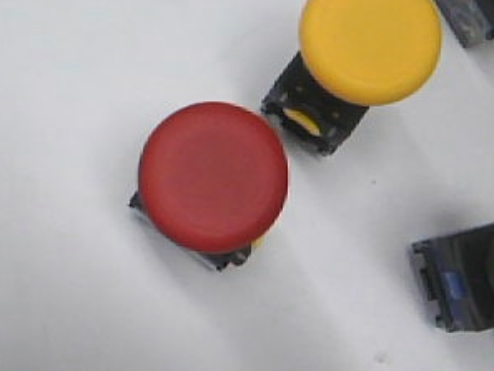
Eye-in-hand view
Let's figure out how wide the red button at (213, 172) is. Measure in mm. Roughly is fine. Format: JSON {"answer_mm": 37}
